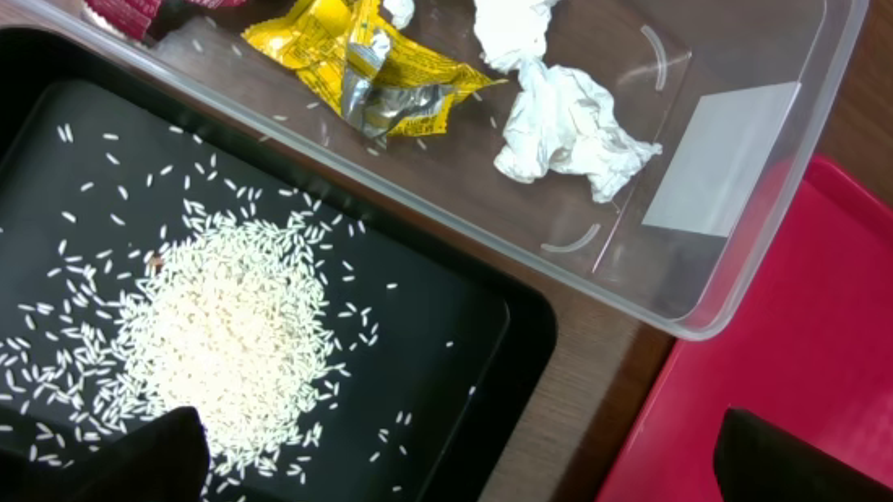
### How do I reposition the tool tip sideways and up or down so it's aimed at the yellow wrapper? Give it in metres. Count right and up as positive.
[-0.036, 0.035]

### what in-plane offset gets the end effector aligned with the black tray at (30,83) in the wrist cam view
Give it in metres. Count right and up as positive.
[-0.183, 0.038]

### How much further along its pointing direction must the tool tip go to reach the level of the black tray at (30,83)? Give it in metres.
0.157

### Measure the gap from the fingertips to the red tray at (845,354). Give it in metres.
0.394

